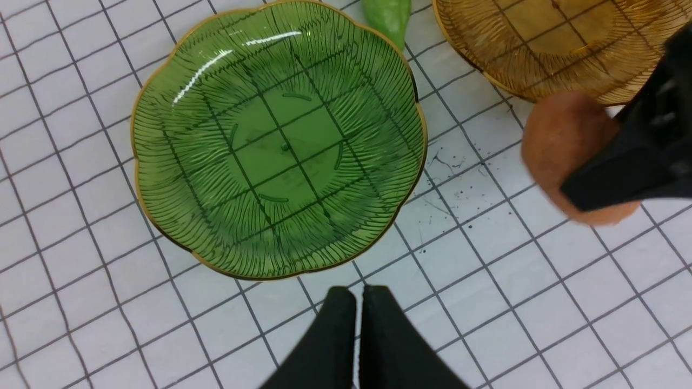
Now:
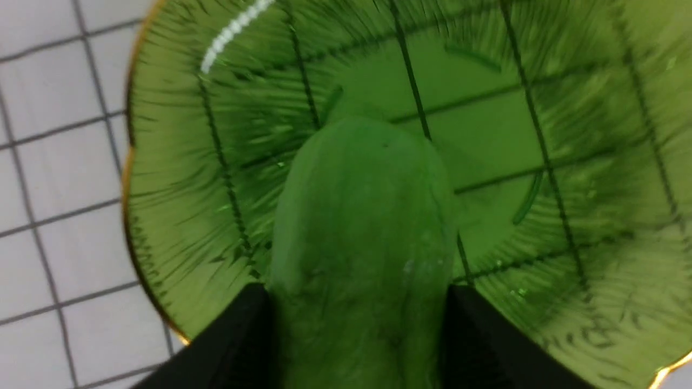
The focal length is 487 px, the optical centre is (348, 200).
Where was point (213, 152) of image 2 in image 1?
[177, 166]
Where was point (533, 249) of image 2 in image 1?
[347, 179]
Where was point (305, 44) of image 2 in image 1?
[215, 108]
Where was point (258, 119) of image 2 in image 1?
[197, 147]
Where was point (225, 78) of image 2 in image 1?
[177, 131]
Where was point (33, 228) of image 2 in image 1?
[88, 227]
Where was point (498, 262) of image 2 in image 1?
[332, 190]
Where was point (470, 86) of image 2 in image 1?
[299, 110]
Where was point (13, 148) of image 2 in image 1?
[70, 190]
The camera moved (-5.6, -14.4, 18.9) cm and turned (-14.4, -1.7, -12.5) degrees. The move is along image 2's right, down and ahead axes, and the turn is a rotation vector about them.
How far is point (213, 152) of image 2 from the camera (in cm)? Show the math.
Same point in image 1: (177, 166)
Lens distortion: small
Without the rotation = (177, 166) rotated by (14.4, 1.7, 12.5) degrees = (209, 2)
Disparity in y = 2 - 152 = -150 px
Pixels from centre = 2 - 200 = -198 px
Depth = (focal length × move down - pixels from centre × move ahead) / disparity = (487 × (-14.4) - (-198) × 18.9) / (-150) = (-7012.8 - (-3742.2)) / (-150) = -3270.6 / (-150) = 21.8 cm
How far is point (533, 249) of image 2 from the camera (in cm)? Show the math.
Same point in image 1: (347, 179)
Lens distortion: small
Without the rotation = (347, 179) rotated by (14.4, 1.7, 12.5) degrees = (380, 55)
Disparity in y = 55 - 249 = -194 px
Pixels from centre = 55 - 200 = -145 px
Depth = (focal length × move down - pixels from centre × move ahead) / disparity = (487 × (-14.4) - (-145) × 18.9) / (-194) = (-7012.8 - (-2740.5)) / (-194) = -4272.3 / (-194) = 22.0 cm
